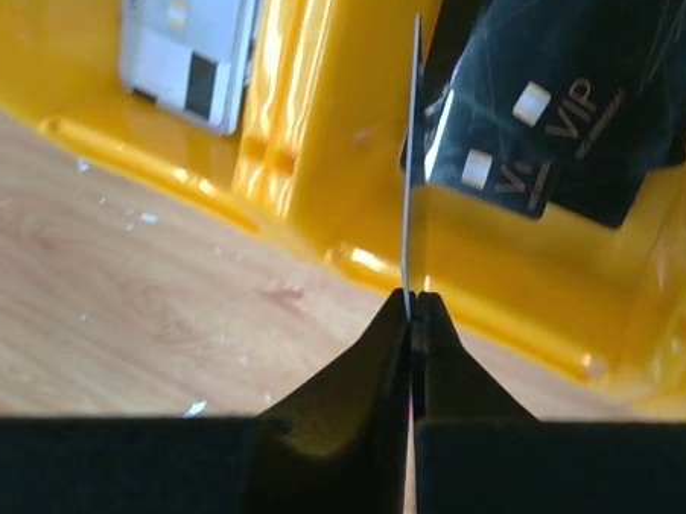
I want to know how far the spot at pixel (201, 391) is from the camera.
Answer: Approx. 34.2 cm.
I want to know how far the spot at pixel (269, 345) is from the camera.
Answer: Approx. 31.2 cm.
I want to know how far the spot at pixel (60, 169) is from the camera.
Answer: Approx. 32.9 cm.
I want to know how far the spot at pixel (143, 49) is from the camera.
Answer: Approx. 26.3 cm.
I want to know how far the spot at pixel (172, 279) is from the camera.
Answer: Approx. 32.4 cm.
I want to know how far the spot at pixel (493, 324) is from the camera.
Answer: Approx. 20.5 cm.
